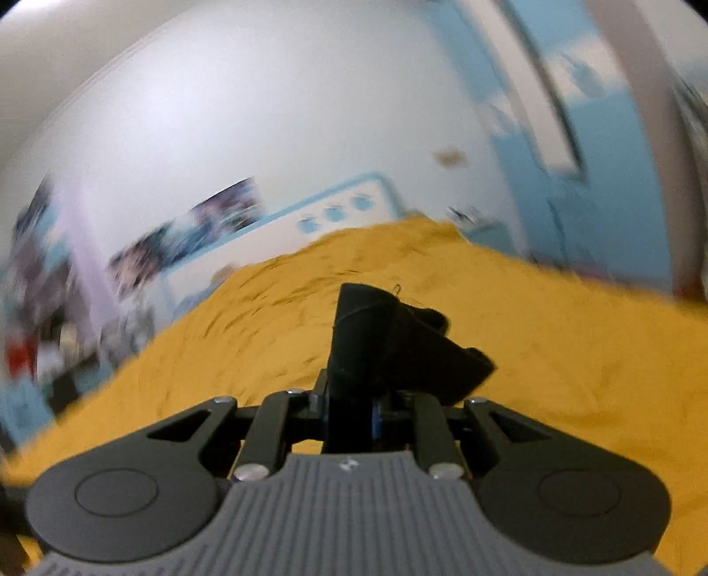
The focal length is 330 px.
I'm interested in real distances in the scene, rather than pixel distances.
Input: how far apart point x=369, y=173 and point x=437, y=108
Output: 0.62 m.
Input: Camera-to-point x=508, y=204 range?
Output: 1.89 m.
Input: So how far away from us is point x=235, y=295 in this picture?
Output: 1.43 m.
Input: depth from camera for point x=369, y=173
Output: 1.83 m.
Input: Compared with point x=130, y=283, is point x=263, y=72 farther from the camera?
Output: Nope.
